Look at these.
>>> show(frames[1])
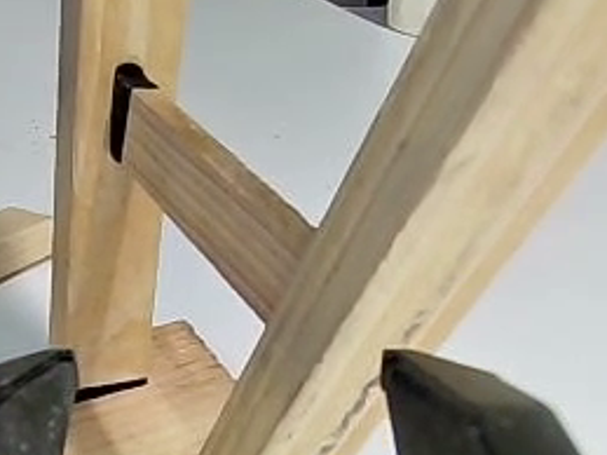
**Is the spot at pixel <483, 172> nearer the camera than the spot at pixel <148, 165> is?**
yes

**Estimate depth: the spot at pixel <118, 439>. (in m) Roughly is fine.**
0.23 m

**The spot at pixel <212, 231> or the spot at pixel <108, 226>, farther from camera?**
the spot at pixel <108, 226>

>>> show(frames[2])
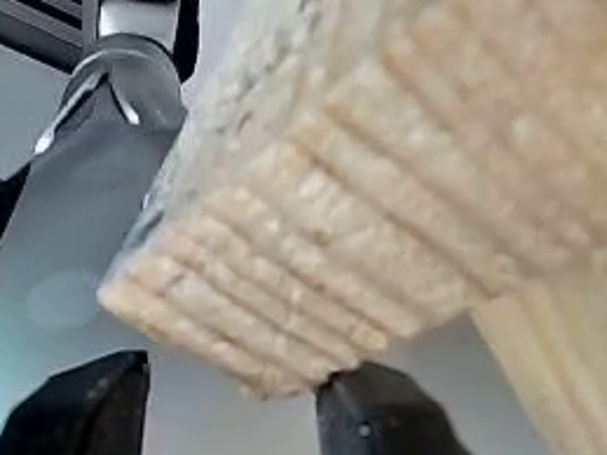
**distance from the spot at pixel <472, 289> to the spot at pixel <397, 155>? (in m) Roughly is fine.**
0.02 m

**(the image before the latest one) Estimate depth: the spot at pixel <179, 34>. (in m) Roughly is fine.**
0.22 m

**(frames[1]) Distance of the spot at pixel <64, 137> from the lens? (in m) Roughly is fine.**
0.22 m

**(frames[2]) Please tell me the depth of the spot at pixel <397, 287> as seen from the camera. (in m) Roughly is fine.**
0.08 m

